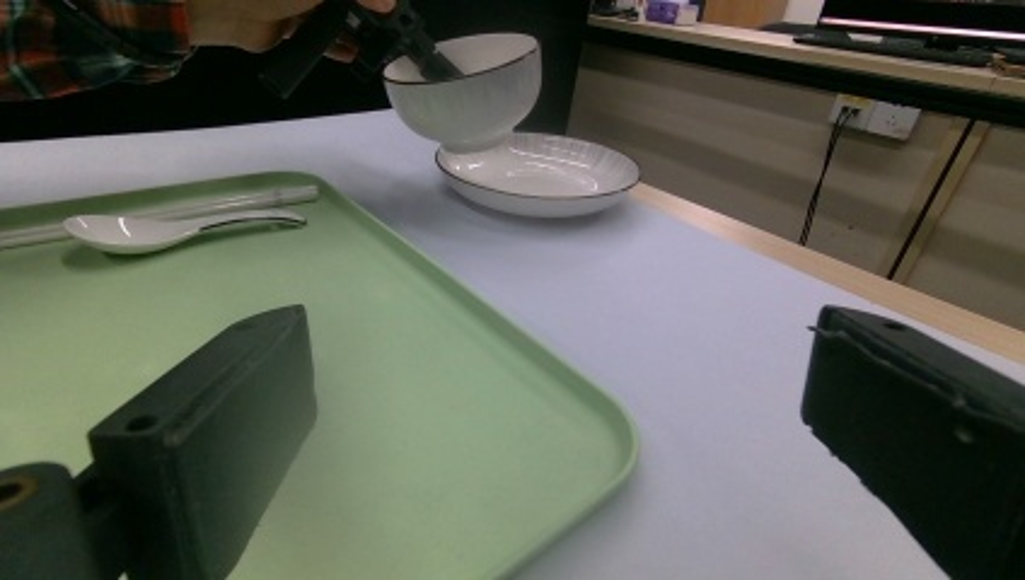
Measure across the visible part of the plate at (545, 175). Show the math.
True span: about 16.7 cm
Opposite edges: (446, 175), (639, 175)
Apparent span = 639 - 446 = 193 px
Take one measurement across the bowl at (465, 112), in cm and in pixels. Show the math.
True span: about 11.0 cm
Opposite edges: (395, 106), (541, 81)
Apparent span = sqrt((541 - 395)^2 + (106 - 81)^2) = 148 px
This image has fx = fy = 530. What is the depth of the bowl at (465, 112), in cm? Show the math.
Distance from the camera = focal length * true span / apparent span = 530 * 11.0 / 148 = 39.4 cm
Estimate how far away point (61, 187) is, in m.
0.403
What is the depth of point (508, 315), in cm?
30.7
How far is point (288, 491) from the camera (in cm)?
19.4
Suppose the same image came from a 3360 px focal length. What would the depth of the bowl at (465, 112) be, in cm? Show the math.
Distance from the camera = focal length * true span / apparent span = 3360 * 11.0 / 148 = 249.7 cm
